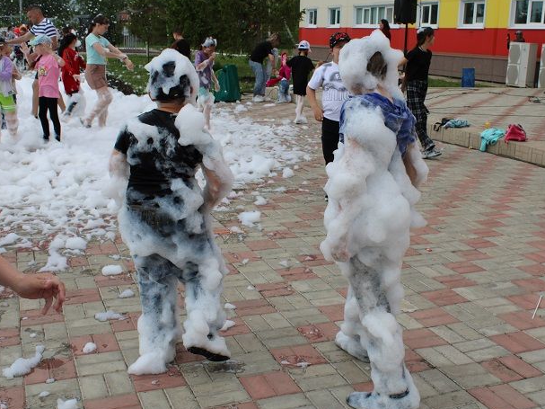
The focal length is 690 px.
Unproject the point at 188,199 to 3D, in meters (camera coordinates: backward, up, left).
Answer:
(-4.02, 0.03, 0.49)

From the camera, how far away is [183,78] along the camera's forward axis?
4.05m

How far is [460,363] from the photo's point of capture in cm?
427

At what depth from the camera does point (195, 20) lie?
23.6 metres

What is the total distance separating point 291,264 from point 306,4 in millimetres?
37844

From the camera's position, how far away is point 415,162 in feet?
13.0

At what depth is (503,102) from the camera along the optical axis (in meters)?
17.5

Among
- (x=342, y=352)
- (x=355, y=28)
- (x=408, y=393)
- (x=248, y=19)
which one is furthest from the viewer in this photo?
(x=355, y=28)

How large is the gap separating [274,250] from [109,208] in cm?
222

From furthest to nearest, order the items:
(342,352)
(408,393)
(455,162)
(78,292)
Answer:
(455,162), (78,292), (342,352), (408,393)

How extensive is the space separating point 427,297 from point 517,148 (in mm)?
6640

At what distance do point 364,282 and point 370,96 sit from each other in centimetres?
100

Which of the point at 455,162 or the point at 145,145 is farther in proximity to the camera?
the point at 455,162

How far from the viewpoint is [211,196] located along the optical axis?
4.17 m

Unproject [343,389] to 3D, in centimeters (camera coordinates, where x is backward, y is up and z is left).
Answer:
(-397, -106, -41)

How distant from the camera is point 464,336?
4647 millimetres

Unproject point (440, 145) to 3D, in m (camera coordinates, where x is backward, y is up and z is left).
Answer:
(-12.53, 1.07, -3.04)

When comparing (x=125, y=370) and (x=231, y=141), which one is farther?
(x=231, y=141)

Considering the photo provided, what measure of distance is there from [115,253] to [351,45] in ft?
10.9

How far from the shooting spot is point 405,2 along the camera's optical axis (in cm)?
1318

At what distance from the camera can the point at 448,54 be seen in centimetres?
2816

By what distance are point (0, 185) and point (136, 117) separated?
5062 millimetres

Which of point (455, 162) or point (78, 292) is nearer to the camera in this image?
point (78, 292)
